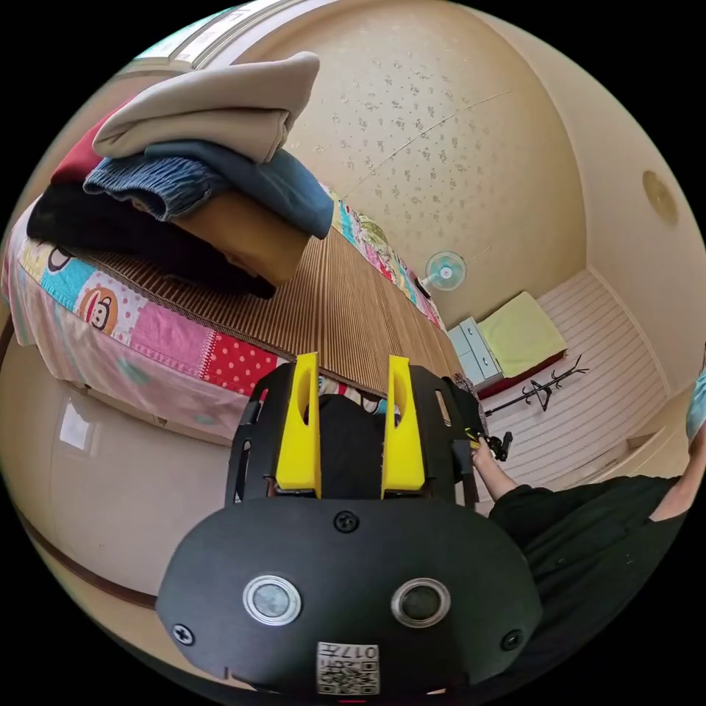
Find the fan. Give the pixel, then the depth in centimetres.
x=445, y=271, 163.1 cm
